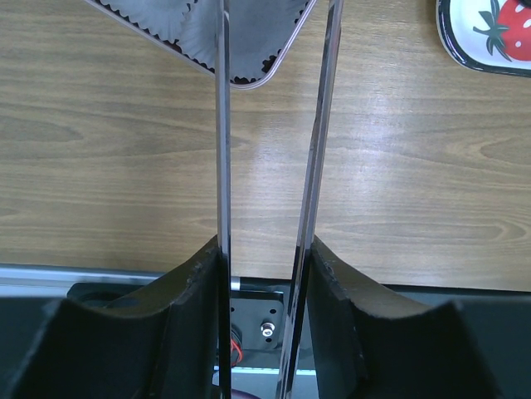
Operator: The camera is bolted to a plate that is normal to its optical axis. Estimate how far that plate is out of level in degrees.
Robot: 27°
